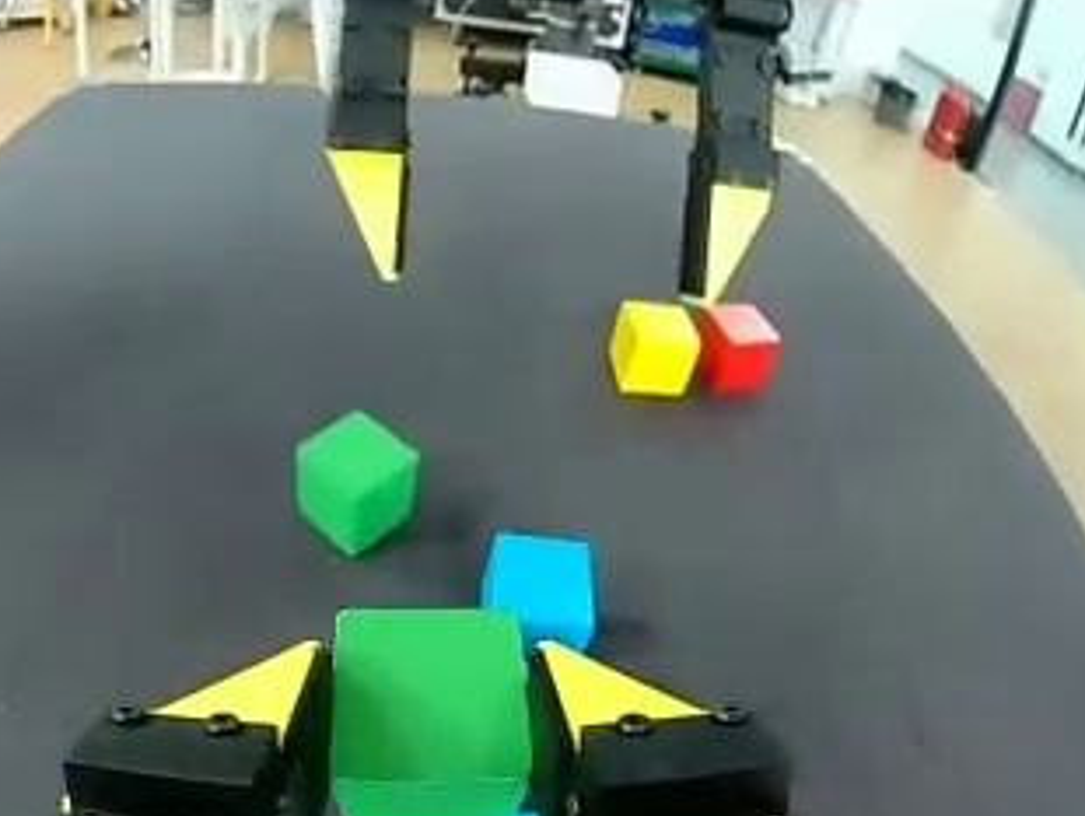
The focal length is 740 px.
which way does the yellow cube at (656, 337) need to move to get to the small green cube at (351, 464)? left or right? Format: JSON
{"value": "left"}
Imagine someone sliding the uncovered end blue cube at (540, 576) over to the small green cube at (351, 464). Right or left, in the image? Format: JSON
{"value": "left"}
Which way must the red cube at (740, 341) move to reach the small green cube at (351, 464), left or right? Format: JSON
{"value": "left"}
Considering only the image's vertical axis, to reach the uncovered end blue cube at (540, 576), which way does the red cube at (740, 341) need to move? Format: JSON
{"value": "down"}
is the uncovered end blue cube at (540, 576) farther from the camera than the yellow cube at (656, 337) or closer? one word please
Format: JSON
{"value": "closer"}
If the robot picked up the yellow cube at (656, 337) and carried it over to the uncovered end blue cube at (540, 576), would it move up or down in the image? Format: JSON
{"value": "down"}
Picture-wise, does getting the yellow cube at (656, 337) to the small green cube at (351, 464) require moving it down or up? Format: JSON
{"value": "down"}
